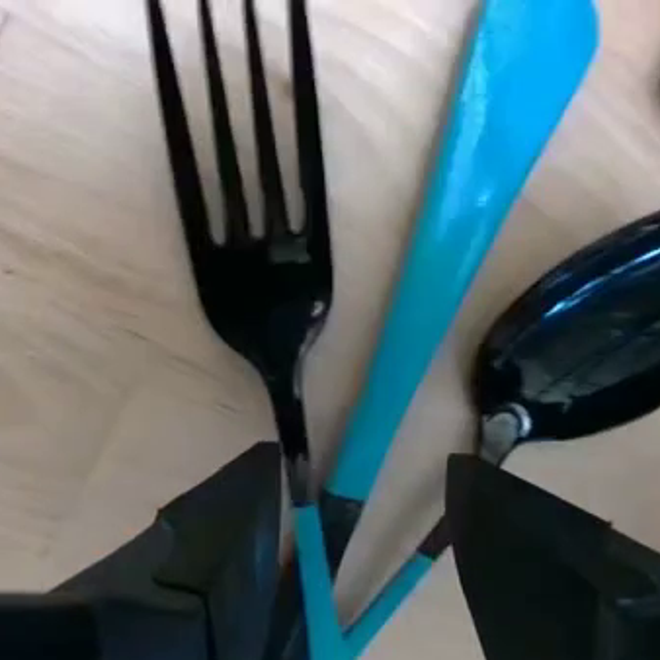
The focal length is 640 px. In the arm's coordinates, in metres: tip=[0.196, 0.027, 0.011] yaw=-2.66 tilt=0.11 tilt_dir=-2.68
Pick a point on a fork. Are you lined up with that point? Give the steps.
Fork: at (264, 293)
Where the gripper would land: (352, 411)
Error right in the image: about -0.017 m
Error up in the image: about 0.024 m
Image right, in the arm's axes = (cos(yaw), sin(yaw)) = (cos(-2.66), sin(-2.66)) = (-0.886, -0.463)
Image up, in the arm's axes = (-sin(yaw), cos(yaw)) = (0.463, -0.886)
Move = error right * image right + error up * image up = -0.017 * (-0.886, -0.463) + 0.024 * (0.463, -0.886) = (0.026, -0.013) m
Target = tip + move = (0.196, 0.027) + (0.026, -0.013) = (0.222, 0.014) m
Distance to move = sqrt(0.026^2 + (-0.013)^2) = 0.029 m
Lined up (within 0.02 m)? 0.029 >= 0.02, so no
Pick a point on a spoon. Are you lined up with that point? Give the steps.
Spoon: at (639, 315)
Where the gripper would land: (352, 411)
Error right in the image: about 0.049 m
Error up in the image: about 0.023 m
Image right, in the arm's axes = (cos(yaw), sin(yaw)) = (cos(-2.66), sin(-2.66)) = (-0.886, -0.463)
Image up, in the arm's axes = (-sin(yaw), cos(yaw)) = (0.463, -0.886)
Move = error right * image right + error up * image up = 0.049 * (-0.886, -0.463) + 0.023 * (0.463, -0.886) = (-0.033, -0.043) m
Target = tip + move = (0.196, 0.027) + (-0.033, -0.043) = (0.163, -0.016) m
Distance to move = sqrt((-0.033)^2 + (-0.043)^2) = 0.054 m
Lined up (within 0.02 m)? 0.054 >= 0.02, so no
